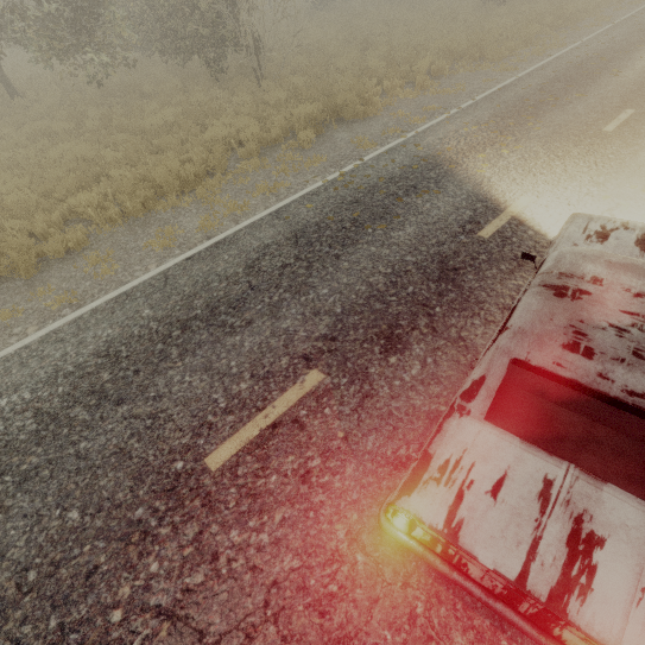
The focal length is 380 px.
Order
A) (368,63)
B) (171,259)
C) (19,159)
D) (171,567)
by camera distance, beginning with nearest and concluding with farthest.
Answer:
1. (171,567)
2. (171,259)
3. (19,159)
4. (368,63)

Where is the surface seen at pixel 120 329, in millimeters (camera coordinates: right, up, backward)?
(-2768, -113, -5275)

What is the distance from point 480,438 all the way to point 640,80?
12.6 meters

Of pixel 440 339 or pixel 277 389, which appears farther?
pixel 440 339

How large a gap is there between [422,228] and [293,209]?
8.09 ft

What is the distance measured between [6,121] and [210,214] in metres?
11.8

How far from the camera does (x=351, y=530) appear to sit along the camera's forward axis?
10.1 feet

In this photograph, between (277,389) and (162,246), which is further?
(162,246)

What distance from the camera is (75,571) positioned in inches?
121

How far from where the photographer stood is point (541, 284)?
116 inches

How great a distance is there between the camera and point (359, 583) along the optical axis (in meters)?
2.82

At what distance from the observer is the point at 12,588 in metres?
3.03

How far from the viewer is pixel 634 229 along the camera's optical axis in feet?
13.4

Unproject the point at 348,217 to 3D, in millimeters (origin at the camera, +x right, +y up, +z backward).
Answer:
(465, 1805, -6730)

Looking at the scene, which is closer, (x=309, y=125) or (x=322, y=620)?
(x=322, y=620)

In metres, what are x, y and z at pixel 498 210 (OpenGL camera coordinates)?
(2.91, 1.83, -6.33)

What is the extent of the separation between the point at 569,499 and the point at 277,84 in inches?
569

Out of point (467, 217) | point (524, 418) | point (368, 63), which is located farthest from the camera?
point (368, 63)

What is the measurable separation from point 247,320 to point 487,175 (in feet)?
17.7

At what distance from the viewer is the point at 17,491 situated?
144 inches

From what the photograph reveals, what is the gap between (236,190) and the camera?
850 cm

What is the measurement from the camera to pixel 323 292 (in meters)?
5.30

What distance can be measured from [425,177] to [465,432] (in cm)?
612
